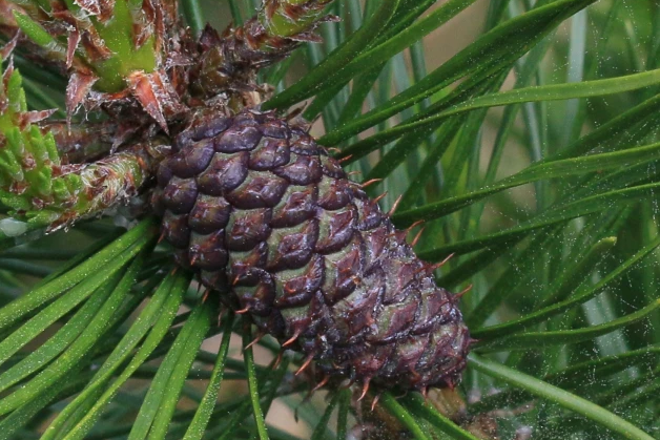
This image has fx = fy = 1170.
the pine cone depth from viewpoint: 22.7 centimeters
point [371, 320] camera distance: 23.4 centimeters
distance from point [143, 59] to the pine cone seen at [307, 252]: 4.9 centimeters
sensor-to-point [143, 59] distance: 22.5 centimeters
